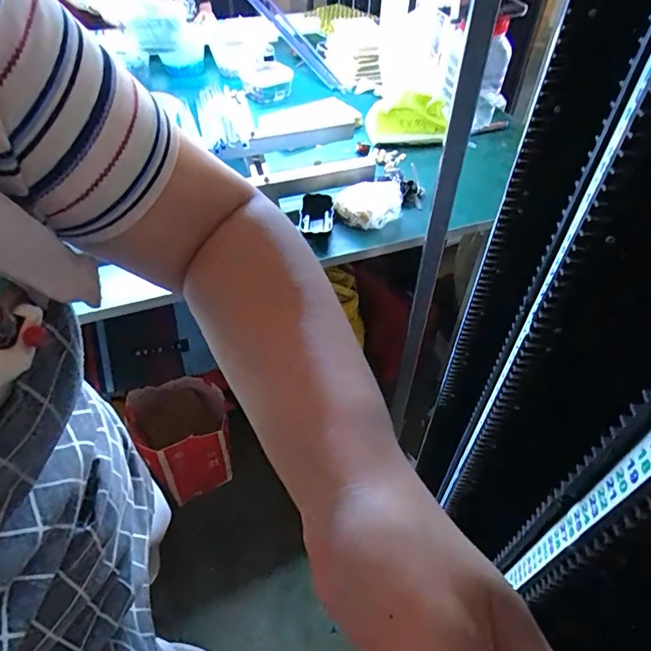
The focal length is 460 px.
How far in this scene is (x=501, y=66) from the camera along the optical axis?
3.090ft

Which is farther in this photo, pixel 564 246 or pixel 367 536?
pixel 564 246

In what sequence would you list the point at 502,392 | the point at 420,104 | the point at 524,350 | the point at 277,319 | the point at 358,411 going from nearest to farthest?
1. the point at 358,411
2. the point at 277,319
3. the point at 524,350
4. the point at 502,392
5. the point at 420,104

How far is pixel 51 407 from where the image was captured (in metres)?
0.24

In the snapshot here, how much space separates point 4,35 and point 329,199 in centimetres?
64.3

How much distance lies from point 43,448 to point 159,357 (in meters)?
0.99

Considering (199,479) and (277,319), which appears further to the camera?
(199,479)

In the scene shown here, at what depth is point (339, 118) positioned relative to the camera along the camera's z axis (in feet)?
3.63

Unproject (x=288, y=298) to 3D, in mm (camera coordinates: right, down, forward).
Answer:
(-19, -14, 241)

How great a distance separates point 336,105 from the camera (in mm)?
1125

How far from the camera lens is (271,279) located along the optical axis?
25.3cm

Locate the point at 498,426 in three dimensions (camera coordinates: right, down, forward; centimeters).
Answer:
(16.2, 9.4, 43.0)

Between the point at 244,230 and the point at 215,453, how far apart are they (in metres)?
1.00

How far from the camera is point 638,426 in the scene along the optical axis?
201mm

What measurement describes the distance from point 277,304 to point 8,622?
259mm

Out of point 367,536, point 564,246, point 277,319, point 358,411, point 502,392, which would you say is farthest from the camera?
point 502,392

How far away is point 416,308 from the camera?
733mm

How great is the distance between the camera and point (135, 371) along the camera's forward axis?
1.18m

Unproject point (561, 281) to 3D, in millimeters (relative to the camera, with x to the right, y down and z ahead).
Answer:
(155, -29, 302)

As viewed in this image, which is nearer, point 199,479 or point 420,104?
point 420,104

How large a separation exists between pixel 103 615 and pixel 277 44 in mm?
1423

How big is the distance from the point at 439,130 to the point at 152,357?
0.88m

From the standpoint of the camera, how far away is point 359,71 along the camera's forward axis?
1.18 m
